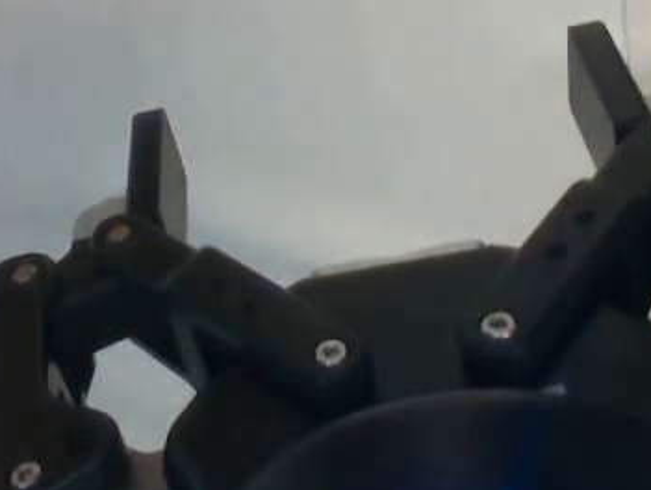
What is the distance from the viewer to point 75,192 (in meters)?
0.46

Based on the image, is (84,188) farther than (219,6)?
Yes

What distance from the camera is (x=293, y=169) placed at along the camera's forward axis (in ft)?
1.61

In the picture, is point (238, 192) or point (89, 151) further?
point (238, 192)

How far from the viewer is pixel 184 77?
0.44 m

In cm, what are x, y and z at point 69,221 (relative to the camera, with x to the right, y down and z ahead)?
(-10.7, -1.0, 46.7)

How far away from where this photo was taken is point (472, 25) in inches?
18.43

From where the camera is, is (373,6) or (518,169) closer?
(373,6)

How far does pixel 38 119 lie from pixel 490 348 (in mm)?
329

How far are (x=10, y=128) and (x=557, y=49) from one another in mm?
232

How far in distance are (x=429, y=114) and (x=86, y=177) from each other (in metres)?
0.15

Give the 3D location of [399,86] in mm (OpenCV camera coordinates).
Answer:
(31, -66, 477)

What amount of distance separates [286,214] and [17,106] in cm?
13.6

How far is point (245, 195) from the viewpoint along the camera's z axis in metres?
0.49

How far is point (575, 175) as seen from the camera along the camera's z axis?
550 mm

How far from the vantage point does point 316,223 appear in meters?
0.52

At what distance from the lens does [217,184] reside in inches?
18.93

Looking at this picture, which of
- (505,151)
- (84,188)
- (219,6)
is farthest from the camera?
(505,151)

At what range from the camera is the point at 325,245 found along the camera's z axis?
0.53 m

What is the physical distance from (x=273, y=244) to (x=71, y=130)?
0.387 ft

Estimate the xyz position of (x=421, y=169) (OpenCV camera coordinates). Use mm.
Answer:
(43, -34, 515)

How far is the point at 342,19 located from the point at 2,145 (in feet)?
0.46

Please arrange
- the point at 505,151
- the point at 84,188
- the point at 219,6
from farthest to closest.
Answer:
the point at 505,151 → the point at 84,188 → the point at 219,6
